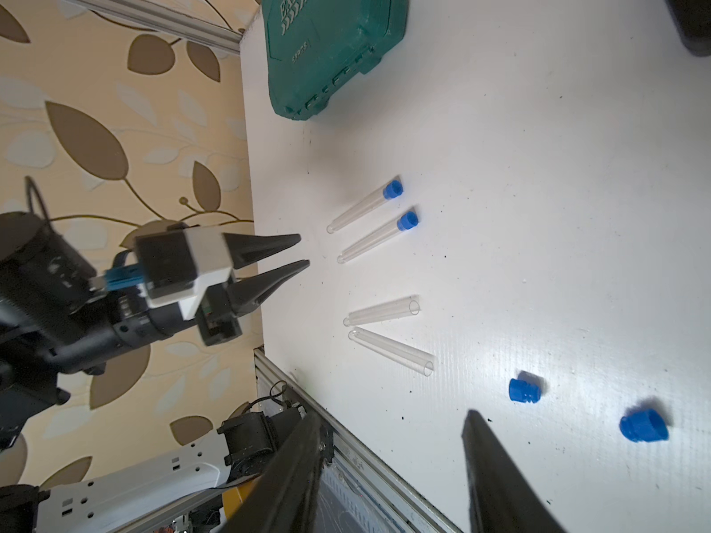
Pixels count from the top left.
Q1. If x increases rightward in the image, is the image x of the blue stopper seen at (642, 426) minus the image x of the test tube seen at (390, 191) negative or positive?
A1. positive

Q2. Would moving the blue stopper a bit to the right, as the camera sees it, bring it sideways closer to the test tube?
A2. no

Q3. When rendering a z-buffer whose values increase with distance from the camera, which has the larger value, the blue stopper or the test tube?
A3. the test tube

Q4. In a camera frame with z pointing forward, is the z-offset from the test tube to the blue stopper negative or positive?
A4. negative

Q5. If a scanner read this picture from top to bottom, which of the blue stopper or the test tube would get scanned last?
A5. the blue stopper

